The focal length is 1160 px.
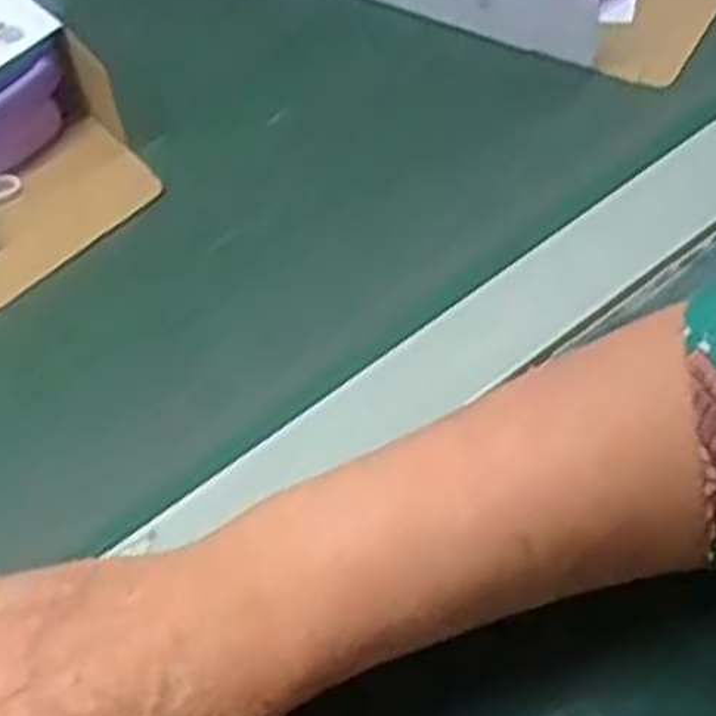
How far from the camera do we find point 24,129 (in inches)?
19.97

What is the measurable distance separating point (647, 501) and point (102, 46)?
36.0cm

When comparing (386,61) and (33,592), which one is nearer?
(33,592)

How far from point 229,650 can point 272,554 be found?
0.029m

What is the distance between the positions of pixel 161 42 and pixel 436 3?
0.132 m

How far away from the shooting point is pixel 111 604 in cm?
33.5

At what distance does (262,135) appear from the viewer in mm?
520

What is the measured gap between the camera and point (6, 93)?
1.598 feet

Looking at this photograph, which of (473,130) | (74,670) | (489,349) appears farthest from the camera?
(473,130)

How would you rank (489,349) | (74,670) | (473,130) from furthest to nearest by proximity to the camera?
(473,130) > (489,349) > (74,670)

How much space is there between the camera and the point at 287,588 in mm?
334

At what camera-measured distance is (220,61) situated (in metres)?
0.535

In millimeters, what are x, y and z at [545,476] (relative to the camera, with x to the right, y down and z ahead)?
(52, 33, 327)

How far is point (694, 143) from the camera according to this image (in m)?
0.473

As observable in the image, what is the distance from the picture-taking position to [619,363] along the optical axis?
339 millimetres

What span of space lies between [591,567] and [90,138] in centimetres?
30.5

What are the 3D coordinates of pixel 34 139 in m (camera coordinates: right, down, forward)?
(-0.144, -0.097, 0.513)

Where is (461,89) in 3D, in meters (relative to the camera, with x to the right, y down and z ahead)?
(0.046, -0.119, 0.512)

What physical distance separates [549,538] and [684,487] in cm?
4.0

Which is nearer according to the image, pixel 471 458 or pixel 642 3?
pixel 471 458

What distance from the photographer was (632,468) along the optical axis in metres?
0.326

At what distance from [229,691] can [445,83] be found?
0.957ft

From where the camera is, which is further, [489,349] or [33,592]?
[489,349]
